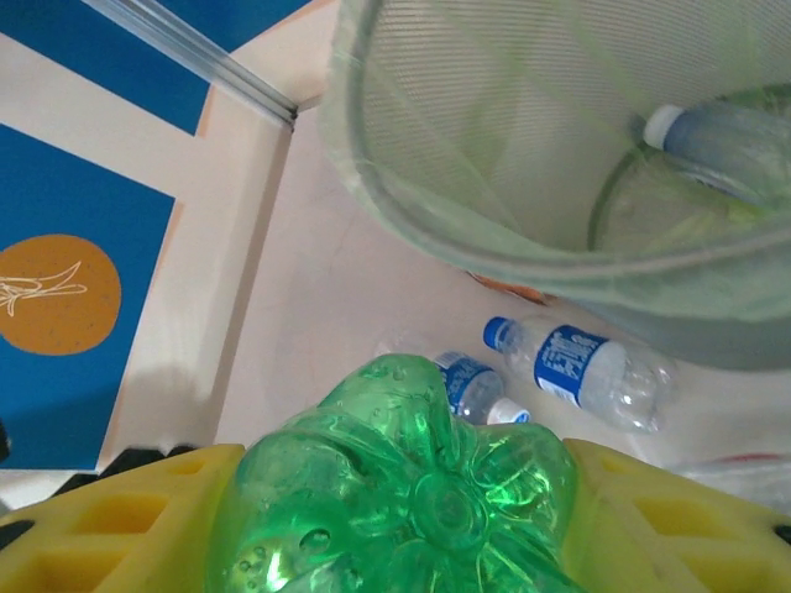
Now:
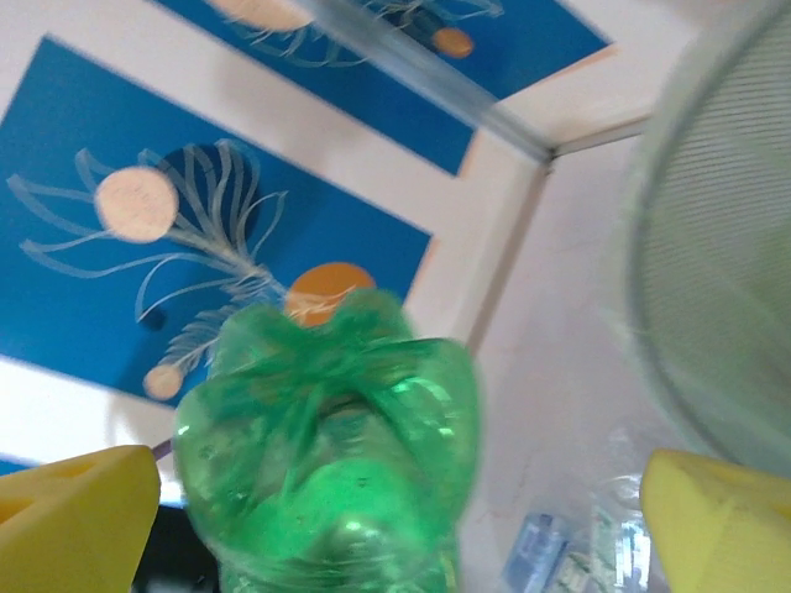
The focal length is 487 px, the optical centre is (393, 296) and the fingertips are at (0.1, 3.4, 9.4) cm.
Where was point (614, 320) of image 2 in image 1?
[342, 157]
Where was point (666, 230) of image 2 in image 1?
[379, 84]
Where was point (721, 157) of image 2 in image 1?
[418, 19]
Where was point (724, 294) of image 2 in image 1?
[431, 139]
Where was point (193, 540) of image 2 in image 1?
out of view
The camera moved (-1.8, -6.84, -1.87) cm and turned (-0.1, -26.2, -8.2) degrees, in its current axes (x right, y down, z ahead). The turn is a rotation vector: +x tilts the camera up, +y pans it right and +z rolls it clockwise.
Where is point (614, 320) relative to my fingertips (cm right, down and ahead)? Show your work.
Match in image 1: (342, 157)
Lens distortion: small
With the camera's turn undone = (342, 157) rotated by (0.1, 26.2, 8.2) degrees = (594, 157)
Shift in y = 157 − 320 = -163 px
Pixels from centre = 157 − 296 = -139 px
Depth = (focal length × move down − pixels from centre × move ahead) / shift = (487 × (-6.84) − (-139) × (-1.87)) / (-163) = (-3331.08 − 259.93) / (-163) = -3591.01 / (-163) = 22.0 cm
Right of the camera = (x − centre x) × depth / focal length = (614 − 393) × 22.0 / 487 = 10.0 cm
Down from the camera = (y − centre y) × depth / focal length = (320 − 296) × 22.0 / 487 = 1.1 cm
From the fingertips = (right, down, depth) − fingertips = (10.0, 1.1, 22.0) − (0.1, 3.4, 9.4) = (9.9, -2.3, 12.6) cm
Is that point where the fingertips would close? no
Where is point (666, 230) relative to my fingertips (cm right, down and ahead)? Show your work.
Match in image 1: (379, 84)
Lens distortion: small
With the camera's turn undone = (379, 84) rotated by (0.1, 26.2, 8.2) degrees = (651, 76)
Shift in y = 76 − 230 = -154 px
Pixels from centre = 76 − 296 = -220 px
Depth = (focal length × move down − pixels from centre × move ahead) / shift = (487 × (-6.84) − (-220) × (-1.87)) / (-154) = (-3331.08 − 411.4) / (-154) = -3742.48 / (-154) = 24.3 cm
Right of the camera ≈ 13.8 cm
Down from the camera ≈ -3.3 cm
From the fingertips = (right, down, depth) − fingertips = (13.8, -3.3, 24.3) − (0.1, 3.4, 9.4) = (13.7, -6.7, 14.9) cm
Is that point where the fingertips would close? no
